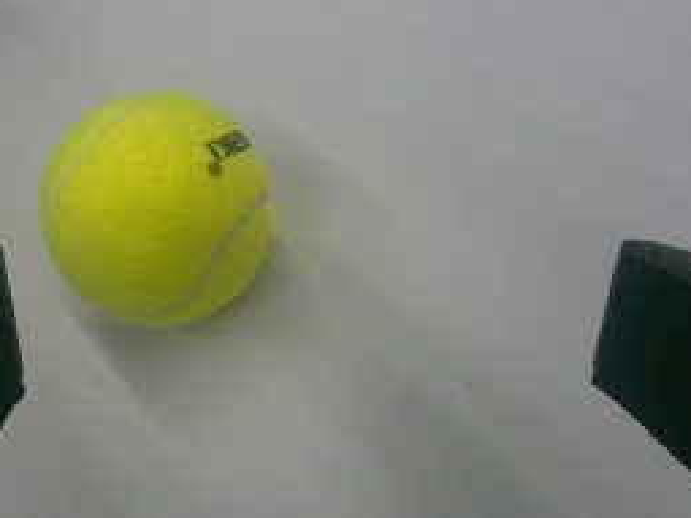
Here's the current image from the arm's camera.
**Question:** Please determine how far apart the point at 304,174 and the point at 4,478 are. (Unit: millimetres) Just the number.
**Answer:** 137

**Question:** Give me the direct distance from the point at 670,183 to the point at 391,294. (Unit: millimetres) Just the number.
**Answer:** 89

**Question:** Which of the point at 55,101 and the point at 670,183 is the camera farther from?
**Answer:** point at 55,101

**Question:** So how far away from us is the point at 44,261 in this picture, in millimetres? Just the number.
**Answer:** 202

